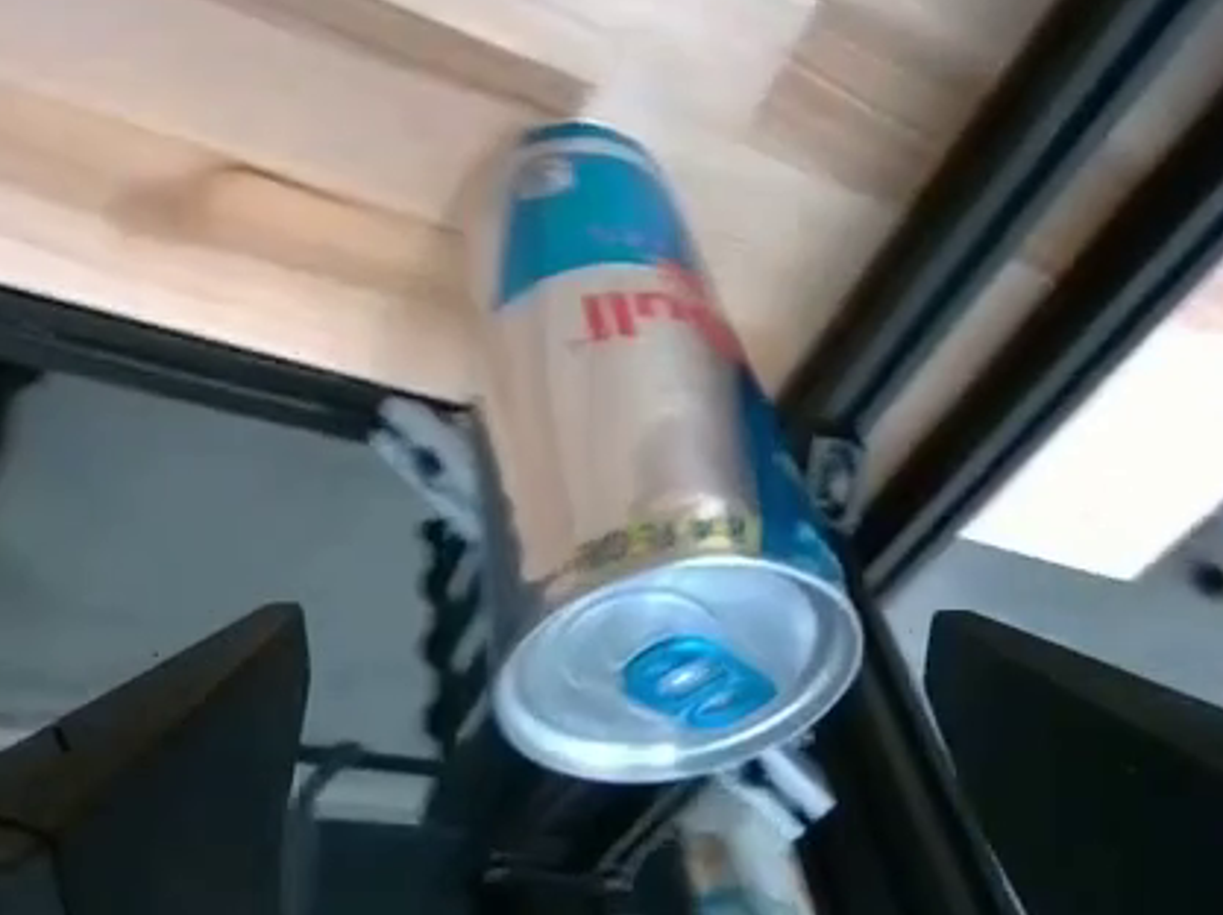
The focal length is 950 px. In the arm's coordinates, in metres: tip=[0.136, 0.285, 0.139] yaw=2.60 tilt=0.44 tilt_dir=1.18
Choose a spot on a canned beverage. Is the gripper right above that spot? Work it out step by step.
Canned beverage: pixel (667, 588)
Going straight down, the gripper lands at: (578, 242)
Offset right in the picture ≈ 0.006 m
Offset up in the picture ≈ -0.013 m
Picture right, in the arm's axes = (cos(yaw), sin(yaw)) = (cos(2.60), sin(2.60)) = (-0.857, 0.516)
Picture up, in the arm's axes = (-sin(yaw), cos(yaw)) = (-0.516, -0.857)
Move = offset right × picture right + offset up × picture up = 0.006 × (-0.857, 0.516) + (-0.013) × (-0.516, -0.857) = (0.002, 0.014) m
New position = tip + move = (0.136, 0.285) + (0.002, 0.014) = (0.138, 0.299) m
Length of the move = √(0.002² + 0.014²) = 0.014 m
Lined up (within 0.02 m)? 0.014 < 0.02, so yes
